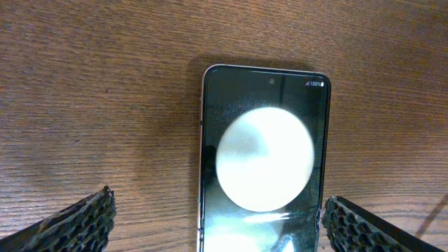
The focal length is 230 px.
Operator: What left-right and up-down translation of the end effector aligns it with the phone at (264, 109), leaving depth alone?
Robot: Right by 2 centimeters, up by 3 centimeters
Operator: What's the remaining forward stroke to the phone?
Robot: 4 centimeters
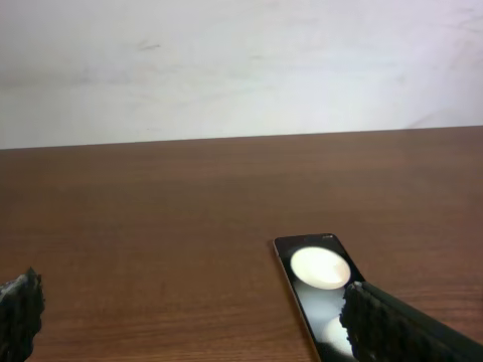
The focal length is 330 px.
Operator: What's the remaining forward stroke to the phone?
Robot: 18 centimeters
